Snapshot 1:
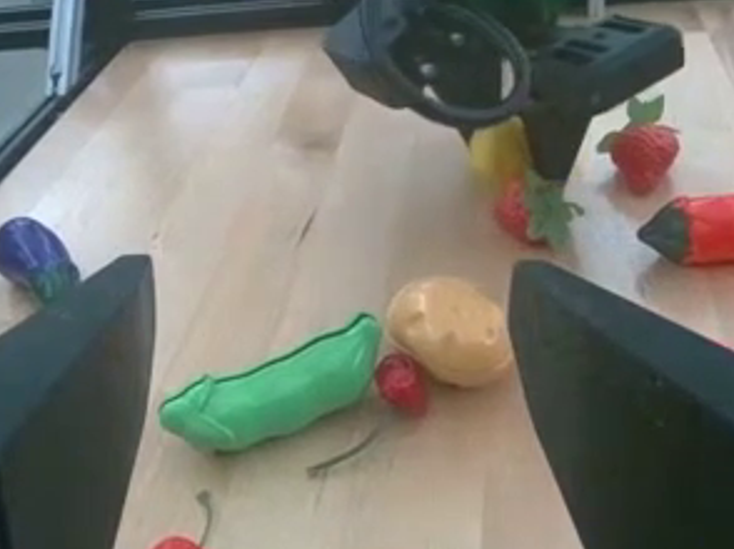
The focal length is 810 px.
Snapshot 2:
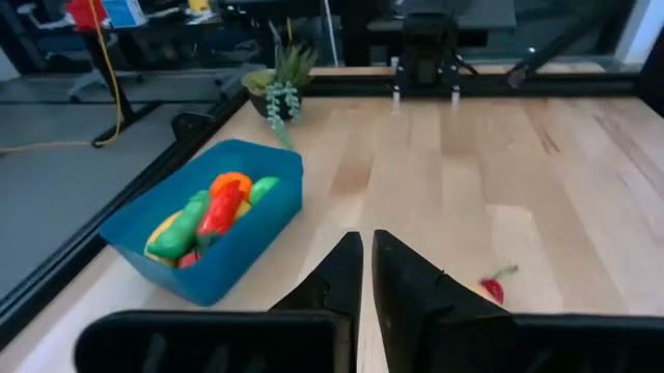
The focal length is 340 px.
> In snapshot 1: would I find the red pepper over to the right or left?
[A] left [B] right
B
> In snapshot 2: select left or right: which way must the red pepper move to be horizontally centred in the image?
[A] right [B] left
A
